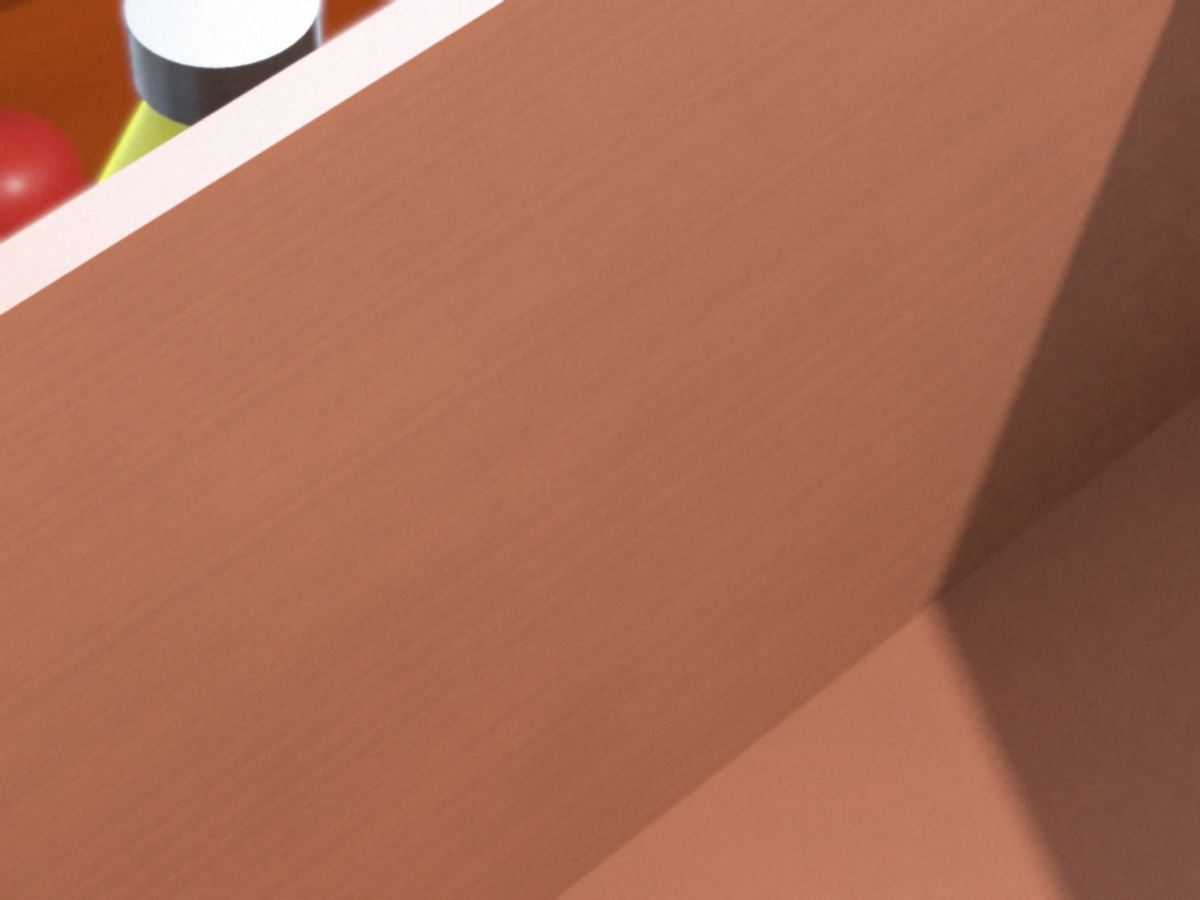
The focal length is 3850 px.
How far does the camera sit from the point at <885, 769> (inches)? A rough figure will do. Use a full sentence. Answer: The point at <885, 769> is at a depth of 28in.
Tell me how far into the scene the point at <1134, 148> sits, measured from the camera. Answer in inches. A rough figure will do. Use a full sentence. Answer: Looking through the camera, the point at <1134, 148> is about 28in away.
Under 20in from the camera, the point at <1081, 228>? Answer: No
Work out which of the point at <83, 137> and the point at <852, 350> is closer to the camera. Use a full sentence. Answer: Measured from the camera, the closer of the point at <83, 137> and the point at <852, 350> is the point at <852, 350>.
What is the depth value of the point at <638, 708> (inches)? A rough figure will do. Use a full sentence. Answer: The camera sees the point at <638, 708> at a depth of 27in.
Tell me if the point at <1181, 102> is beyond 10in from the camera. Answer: Yes
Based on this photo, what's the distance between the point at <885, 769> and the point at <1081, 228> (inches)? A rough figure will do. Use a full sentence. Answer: The point at <1081, 228> lies at a distance from the point at <885, 769> of about 4in.
